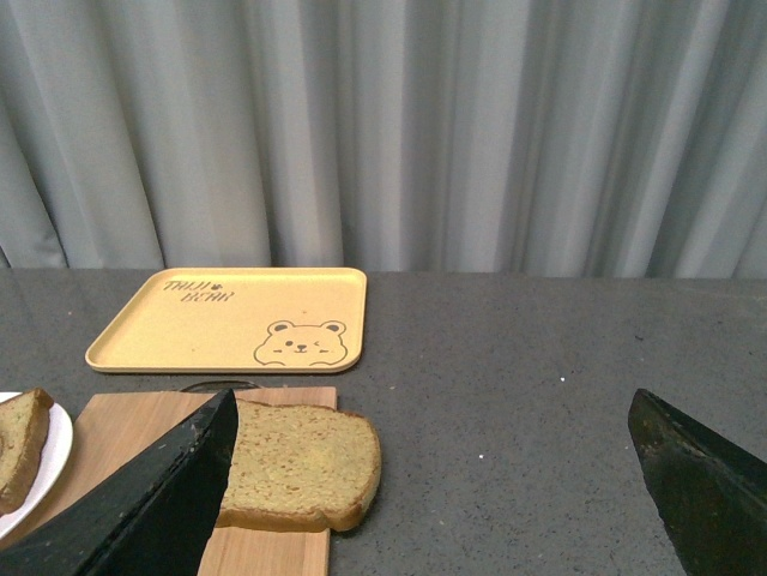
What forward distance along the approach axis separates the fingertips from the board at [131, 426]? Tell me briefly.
Close to 23.5 cm.

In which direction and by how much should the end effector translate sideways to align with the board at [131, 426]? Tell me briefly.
It comes to 23.8 cm left.

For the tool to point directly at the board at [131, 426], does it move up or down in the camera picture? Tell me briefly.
The answer is down.

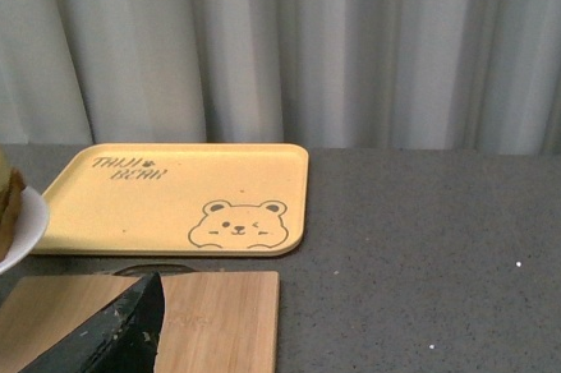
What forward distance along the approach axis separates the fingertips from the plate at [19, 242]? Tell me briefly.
Close to 22.2 cm.

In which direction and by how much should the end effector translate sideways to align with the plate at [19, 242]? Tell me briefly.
It comes to 23.2 cm left.

